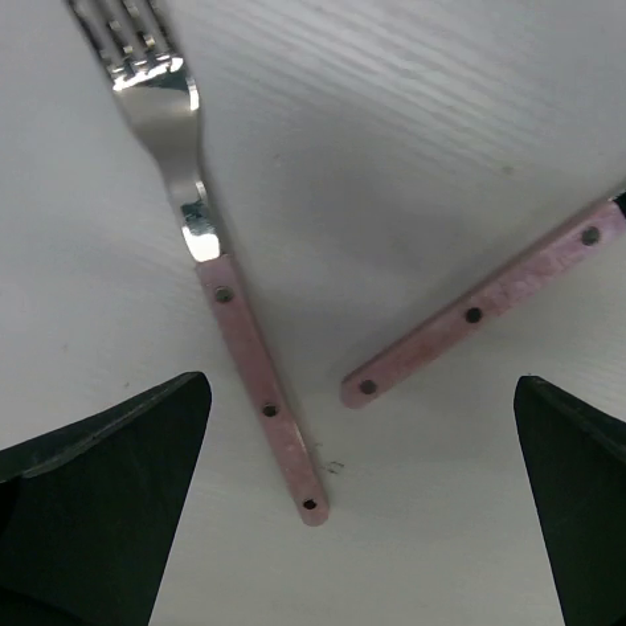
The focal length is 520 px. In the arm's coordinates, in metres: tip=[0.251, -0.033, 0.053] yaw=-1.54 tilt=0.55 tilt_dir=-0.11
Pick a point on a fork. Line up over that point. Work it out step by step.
Fork: pixel (234, 330)
Where the gripper would land: (356, 336)
Offset right in the picture ≈ -0.042 m
Offset up in the picture ≈ 0.004 m
Picture right, in the arm's axes = (cos(yaw), sin(yaw)) = (cos(-1.54), sin(-1.54)) = (0.031, -1.000)
Picture up, in the arm's axes = (-sin(yaw), cos(yaw)) = (1.000, 0.031)
Move = offset right · picture right + offset up · picture up = -0.042 · (0.031, -1.000) + 0.004 · (1.000, 0.031) = (0.003, 0.042) m
New position = tip + move = (0.251, -0.033) + (0.003, 0.042) = (0.254, 0.009) m
Length of the move = √(0.003² + 0.042²) = 0.042 m
Lined up before the move (within 0.02 m)? 0.042 ≥ 0.02, so no
